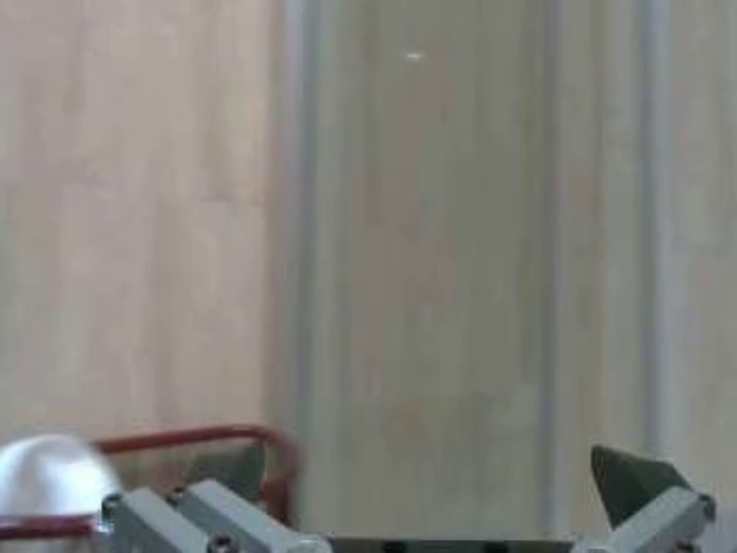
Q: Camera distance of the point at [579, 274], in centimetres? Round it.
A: Roughly 137 centimetres from the viewpoint.
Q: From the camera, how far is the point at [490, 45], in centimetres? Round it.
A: It's 117 centimetres away.
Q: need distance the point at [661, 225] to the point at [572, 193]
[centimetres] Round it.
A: I'd say 19 centimetres.
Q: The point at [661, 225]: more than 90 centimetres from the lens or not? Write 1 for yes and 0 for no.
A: 1
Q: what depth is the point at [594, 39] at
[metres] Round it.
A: The point at [594, 39] sits about 1.40 metres away.
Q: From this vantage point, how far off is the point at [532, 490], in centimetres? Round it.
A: The point at [532, 490] sits about 126 centimetres away.
